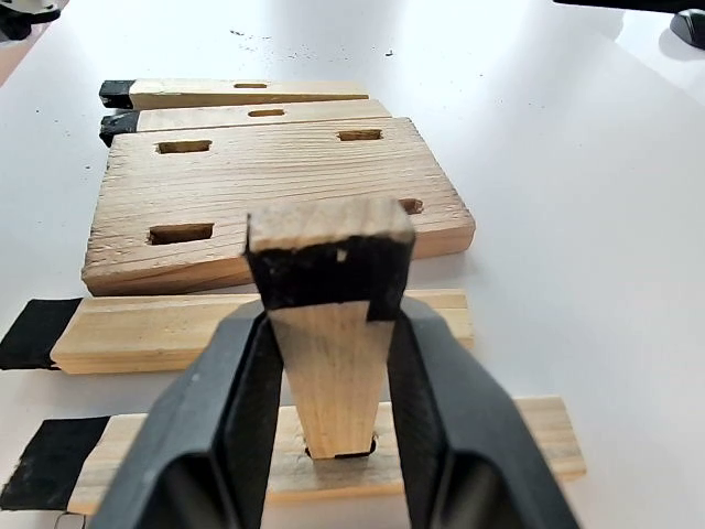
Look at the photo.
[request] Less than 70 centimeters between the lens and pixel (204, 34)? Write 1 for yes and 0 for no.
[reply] 1
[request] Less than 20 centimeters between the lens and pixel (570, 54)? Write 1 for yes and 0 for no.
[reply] 0
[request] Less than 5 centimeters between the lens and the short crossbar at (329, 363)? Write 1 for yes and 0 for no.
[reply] 0
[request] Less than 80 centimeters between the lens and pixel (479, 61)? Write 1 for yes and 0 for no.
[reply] 1
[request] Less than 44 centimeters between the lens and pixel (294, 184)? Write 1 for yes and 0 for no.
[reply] 1
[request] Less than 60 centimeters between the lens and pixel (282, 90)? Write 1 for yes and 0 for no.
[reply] 1
